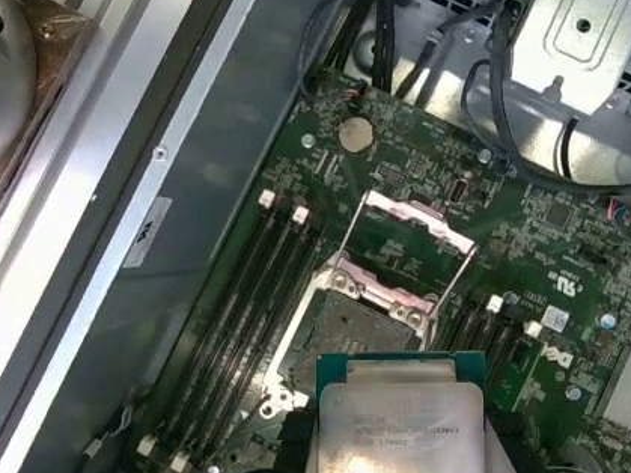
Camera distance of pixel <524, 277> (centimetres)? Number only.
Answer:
32.7
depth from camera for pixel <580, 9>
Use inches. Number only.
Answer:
9.8
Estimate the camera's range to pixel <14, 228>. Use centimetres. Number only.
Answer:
38.5
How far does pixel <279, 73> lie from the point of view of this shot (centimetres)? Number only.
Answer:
29.3
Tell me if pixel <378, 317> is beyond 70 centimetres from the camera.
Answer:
no
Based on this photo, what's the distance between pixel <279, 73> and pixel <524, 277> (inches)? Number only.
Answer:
6.8
